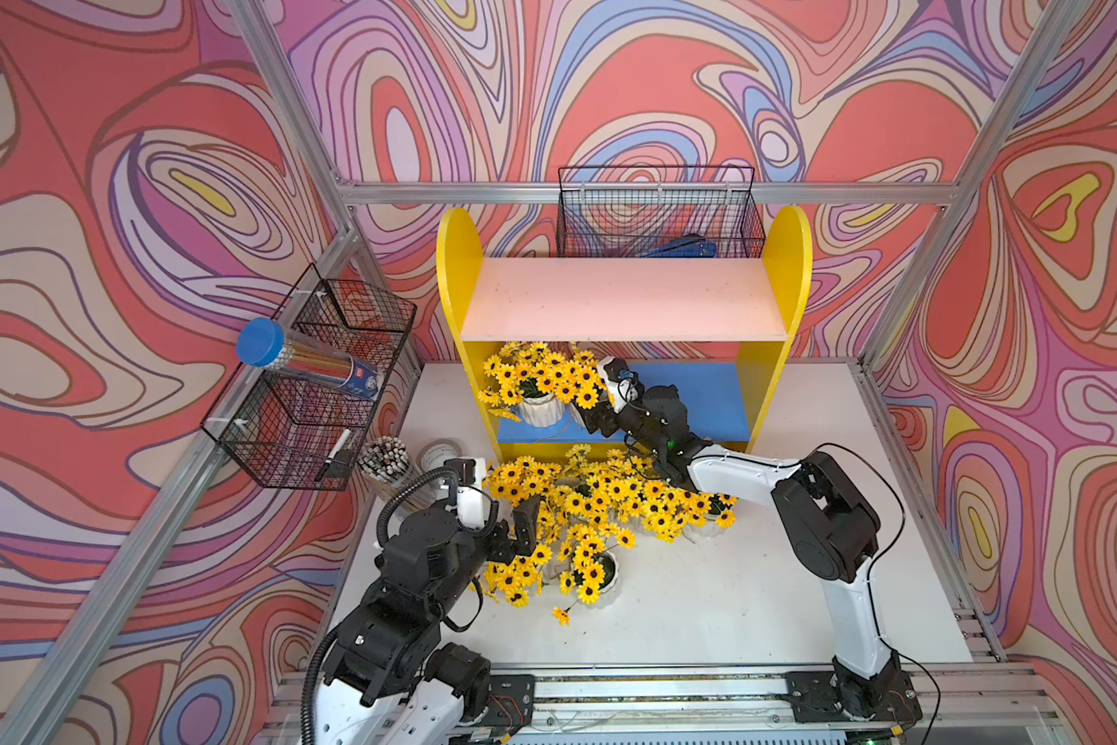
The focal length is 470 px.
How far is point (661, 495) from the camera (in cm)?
81.3
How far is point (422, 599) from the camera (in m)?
0.48
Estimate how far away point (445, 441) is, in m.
1.04
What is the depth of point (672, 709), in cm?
74.2
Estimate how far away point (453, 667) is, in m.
0.66
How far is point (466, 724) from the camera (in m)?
0.72
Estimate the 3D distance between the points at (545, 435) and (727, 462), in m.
0.39
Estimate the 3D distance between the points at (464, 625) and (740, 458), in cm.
40.5
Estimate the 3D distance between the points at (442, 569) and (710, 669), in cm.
50.8
